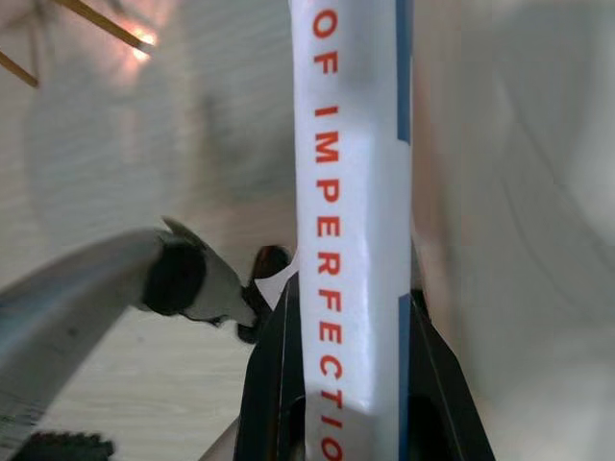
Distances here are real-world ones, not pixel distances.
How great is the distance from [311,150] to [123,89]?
3.225 ft

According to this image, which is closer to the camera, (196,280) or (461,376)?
(461,376)

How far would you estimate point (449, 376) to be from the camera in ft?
0.235

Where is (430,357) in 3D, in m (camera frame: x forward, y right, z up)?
(0.074, 0.023, -0.025)

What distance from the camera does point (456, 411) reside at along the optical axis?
0.215ft

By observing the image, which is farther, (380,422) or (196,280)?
(196,280)

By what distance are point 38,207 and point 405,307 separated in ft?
3.802

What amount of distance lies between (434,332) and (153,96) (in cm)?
93.6

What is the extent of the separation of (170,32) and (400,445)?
972 millimetres

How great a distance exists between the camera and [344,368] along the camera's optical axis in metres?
0.061

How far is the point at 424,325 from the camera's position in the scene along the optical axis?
0.080m

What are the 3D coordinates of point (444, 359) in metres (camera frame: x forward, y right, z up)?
(0.074, 0.026, -0.025)

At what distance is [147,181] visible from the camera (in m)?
0.887

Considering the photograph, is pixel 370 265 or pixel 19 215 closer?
pixel 370 265

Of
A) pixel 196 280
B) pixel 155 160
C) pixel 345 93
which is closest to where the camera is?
pixel 345 93

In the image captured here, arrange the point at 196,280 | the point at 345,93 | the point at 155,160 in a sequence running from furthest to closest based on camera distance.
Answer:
the point at 155,160 > the point at 196,280 > the point at 345,93

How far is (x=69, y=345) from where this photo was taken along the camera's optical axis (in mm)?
293

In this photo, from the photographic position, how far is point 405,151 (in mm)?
62

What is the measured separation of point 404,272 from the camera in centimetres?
6.2

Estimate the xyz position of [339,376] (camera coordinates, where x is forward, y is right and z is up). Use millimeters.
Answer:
(62, 5, -24)

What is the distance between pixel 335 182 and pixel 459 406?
0.044 meters

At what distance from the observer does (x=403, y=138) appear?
0.200 ft

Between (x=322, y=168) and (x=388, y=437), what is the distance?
0.044 m
